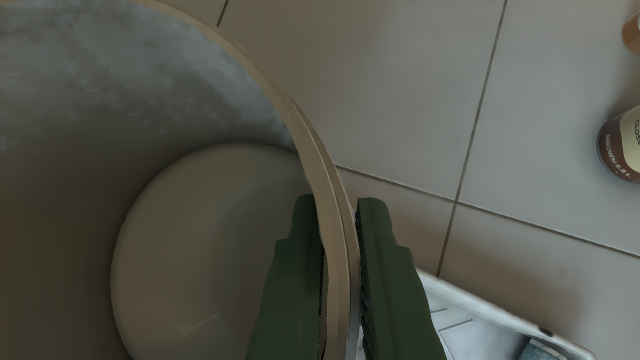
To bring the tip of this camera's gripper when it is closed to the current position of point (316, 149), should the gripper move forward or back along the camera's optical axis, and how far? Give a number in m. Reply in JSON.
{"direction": "back", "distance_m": 0.057}

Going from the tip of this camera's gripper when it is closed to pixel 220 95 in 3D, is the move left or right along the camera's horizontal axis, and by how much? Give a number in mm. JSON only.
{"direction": "left", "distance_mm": 54}

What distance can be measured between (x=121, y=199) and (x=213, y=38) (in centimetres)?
19.8

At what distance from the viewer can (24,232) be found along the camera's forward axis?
8.74 inches

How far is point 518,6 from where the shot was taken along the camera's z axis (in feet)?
2.10

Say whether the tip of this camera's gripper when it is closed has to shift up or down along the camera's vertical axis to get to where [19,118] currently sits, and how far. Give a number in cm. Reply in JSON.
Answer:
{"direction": "up", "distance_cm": 4.1}

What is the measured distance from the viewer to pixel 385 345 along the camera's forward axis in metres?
0.09

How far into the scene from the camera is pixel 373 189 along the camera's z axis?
58.8cm

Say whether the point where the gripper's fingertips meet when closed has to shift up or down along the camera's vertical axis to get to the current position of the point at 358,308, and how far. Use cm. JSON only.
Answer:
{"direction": "down", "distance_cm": 2.2}

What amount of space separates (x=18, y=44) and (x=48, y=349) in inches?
6.31

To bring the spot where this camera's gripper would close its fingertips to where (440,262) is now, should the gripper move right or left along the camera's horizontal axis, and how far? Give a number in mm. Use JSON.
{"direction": "right", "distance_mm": 154}

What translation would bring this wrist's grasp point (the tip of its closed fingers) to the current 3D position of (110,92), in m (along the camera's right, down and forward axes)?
(-0.105, -0.055, 0.031)

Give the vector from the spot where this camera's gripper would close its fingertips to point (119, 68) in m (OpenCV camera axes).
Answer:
(-0.093, -0.061, 0.013)

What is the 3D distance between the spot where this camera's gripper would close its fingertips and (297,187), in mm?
110

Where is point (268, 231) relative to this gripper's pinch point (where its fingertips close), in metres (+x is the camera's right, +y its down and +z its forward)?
(-0.041, 0.019, 0.105)

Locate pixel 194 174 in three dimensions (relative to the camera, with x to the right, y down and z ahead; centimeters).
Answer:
(-8.5, -0.4, 28.9)

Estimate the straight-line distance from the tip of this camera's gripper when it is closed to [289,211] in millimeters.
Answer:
109

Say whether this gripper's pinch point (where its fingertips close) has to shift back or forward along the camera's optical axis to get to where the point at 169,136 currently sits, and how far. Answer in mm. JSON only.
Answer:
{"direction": "forward", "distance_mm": 93}

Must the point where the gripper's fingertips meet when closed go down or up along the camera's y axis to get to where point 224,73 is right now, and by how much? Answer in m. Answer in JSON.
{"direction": "up", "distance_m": 0.053}

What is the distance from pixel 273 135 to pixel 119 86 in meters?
0.08
